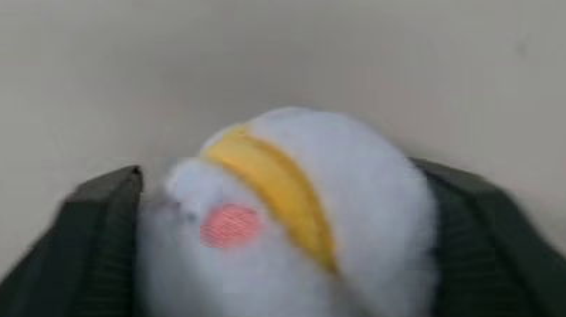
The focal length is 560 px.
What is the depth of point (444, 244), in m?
0.080
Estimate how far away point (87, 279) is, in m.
0.065
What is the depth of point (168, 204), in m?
0.083
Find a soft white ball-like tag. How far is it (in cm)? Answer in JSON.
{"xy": [287, 269], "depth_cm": 7.4}
